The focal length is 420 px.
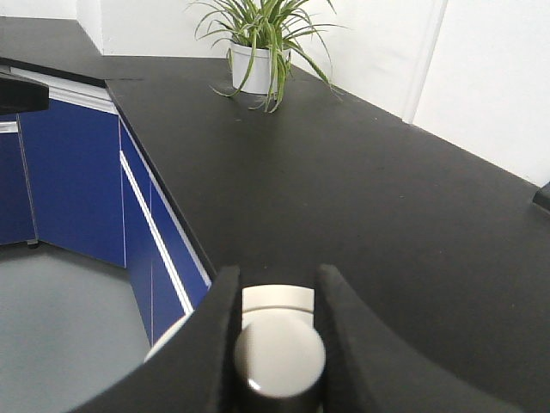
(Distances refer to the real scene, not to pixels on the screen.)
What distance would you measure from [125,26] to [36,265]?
0.947 metres

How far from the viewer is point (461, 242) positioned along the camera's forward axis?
67.2 cm

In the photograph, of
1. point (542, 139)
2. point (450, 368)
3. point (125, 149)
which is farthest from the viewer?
point (125, 149)

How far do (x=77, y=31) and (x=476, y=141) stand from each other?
1.602 metres

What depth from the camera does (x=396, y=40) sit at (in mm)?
1215

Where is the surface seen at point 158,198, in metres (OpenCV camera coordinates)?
(-0.252, 0.011, 0.924)

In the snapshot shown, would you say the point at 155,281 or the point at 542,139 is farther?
the point at 155,281

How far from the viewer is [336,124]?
3.645ft

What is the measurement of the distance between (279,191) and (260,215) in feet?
0.297

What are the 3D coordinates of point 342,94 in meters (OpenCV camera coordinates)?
(0.221, -0.323, 1.387)

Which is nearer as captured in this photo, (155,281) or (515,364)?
(515,364)

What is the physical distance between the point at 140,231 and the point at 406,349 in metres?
1.184

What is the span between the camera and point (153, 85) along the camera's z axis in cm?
122.3

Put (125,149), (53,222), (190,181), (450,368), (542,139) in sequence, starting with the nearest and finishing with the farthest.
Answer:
(450,368) < (190,181) < (542,139) < (125,149) < (53,222)

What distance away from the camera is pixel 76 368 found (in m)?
1.250

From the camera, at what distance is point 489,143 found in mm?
999

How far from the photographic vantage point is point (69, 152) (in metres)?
1.403

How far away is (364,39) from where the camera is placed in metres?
1.328

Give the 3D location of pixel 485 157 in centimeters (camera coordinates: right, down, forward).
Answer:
(49.8, -8.4, 100.9)

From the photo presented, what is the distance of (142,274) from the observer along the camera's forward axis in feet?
4.155

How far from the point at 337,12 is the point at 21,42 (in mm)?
1087

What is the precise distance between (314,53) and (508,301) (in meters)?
1.214

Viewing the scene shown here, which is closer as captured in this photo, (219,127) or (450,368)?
(450,368)
